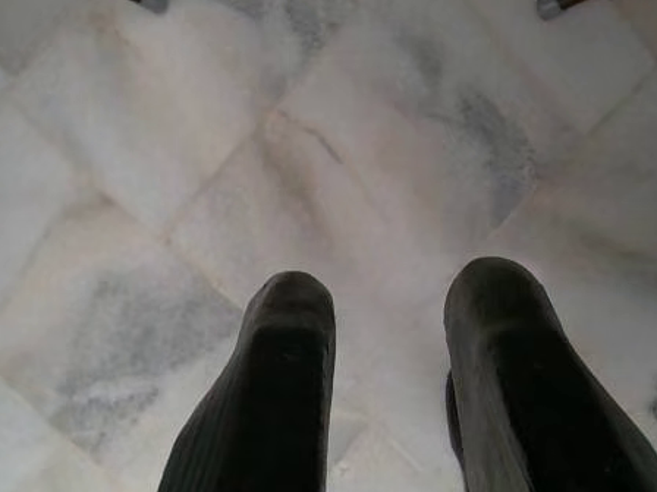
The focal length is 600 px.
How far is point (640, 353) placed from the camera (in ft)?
1.987

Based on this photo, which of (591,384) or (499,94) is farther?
(499,94)

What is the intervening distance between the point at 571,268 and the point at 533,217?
0.067 meters

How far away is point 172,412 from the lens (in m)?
0.672

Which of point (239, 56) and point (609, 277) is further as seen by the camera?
point (239, 56)

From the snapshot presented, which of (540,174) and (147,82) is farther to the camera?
(147,82)

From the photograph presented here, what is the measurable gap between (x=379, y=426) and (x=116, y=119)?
0.462 meters

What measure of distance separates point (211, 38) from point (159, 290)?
29.7cm

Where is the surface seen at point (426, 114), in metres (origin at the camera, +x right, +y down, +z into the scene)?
(0.108, -0.143, 0.657)

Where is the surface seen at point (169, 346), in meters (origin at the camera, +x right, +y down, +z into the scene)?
(-0.179, 0.114, 0.678)

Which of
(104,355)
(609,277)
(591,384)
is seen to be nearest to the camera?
(591,384)

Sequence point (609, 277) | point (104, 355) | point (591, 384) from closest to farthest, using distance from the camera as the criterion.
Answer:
point (591, 384), point (609, 277), point (104, 355)

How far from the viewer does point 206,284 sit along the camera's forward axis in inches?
26.65

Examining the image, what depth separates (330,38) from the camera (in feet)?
2.229

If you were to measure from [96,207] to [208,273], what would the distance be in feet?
0.517

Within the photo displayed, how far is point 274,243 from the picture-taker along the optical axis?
0.669 m

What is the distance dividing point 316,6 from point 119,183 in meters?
0.304

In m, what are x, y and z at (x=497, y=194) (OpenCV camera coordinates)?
(0.183, -0.055, 0.639)

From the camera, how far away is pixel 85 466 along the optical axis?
0.685 metres

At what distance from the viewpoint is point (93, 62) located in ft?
2.361

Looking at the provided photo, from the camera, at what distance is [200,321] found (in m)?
0.674

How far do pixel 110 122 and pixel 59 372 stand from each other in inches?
11.71

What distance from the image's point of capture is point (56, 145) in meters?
0.719
